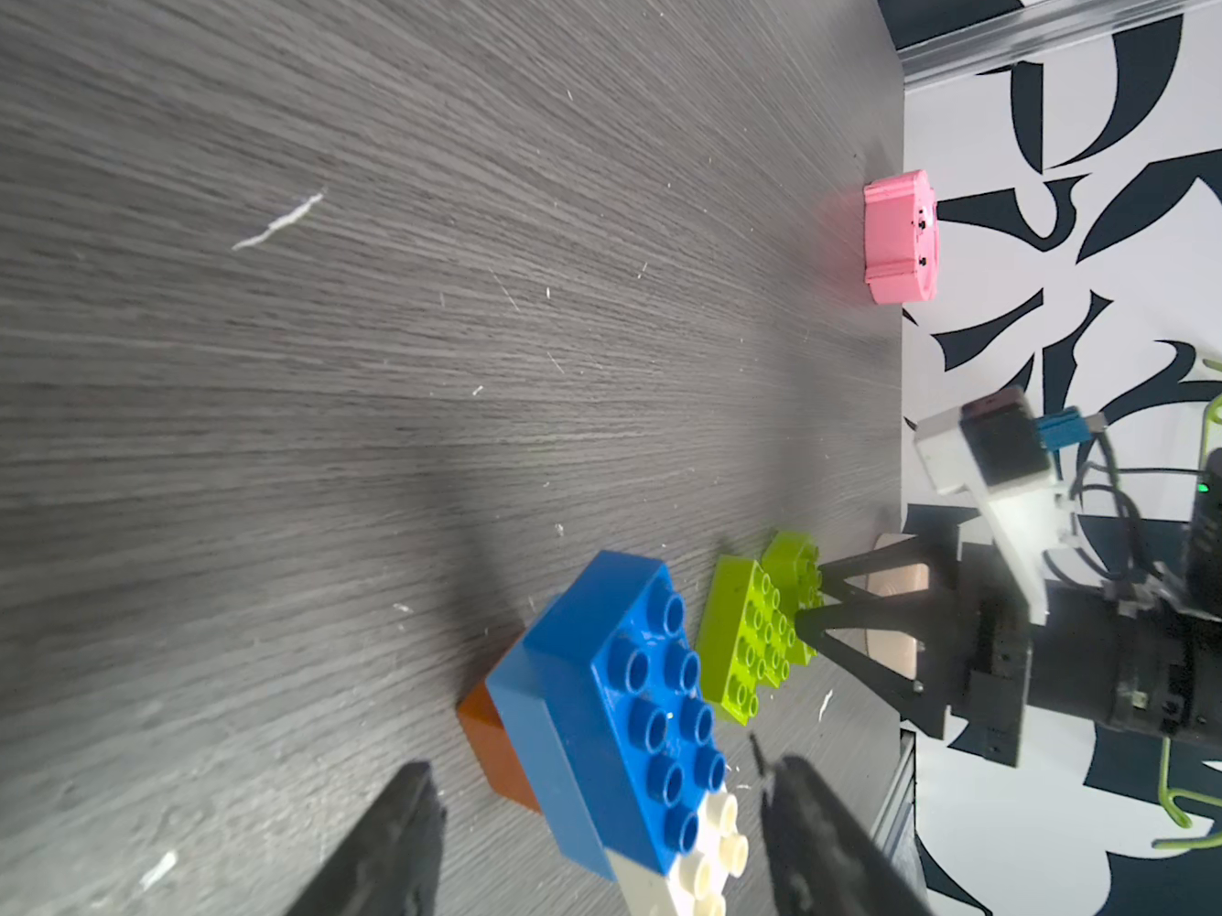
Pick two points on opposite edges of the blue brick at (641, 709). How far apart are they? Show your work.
Physical span ≈ 3.3 cm
Edges: (561, 742), (697, 687)
Span in the image = √((697 - 561)² + (742 - 687)²) = 147 px
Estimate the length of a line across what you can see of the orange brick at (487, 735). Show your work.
Physical span ≈ 3.3 cm
Edges: (469, 694), (516, 802)
Span in the image = √((516 - 469)² + (802 - 694)²) = 118 px
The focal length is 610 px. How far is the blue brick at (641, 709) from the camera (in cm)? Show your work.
Distance = focal length · physical span / span in the image = 610 · 3.3 / 147 = 13.7 cm
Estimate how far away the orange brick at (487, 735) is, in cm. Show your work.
Distance = focal length · physical span / span in the image = 610 · 3.3 / 118 = 17.1 cm
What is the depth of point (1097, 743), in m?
0.620
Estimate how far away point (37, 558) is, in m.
0.096
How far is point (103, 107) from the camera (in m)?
0.102
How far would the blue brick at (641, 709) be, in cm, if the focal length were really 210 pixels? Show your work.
Distance = focal length · physical span / span in the image = 210 · 3.3 / 147 = 4.7 cm
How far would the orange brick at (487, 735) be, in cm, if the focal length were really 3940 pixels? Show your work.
Distance = focal length · physical span / span in the image = 3940 · 3.3 / 118 = 110.2 cm
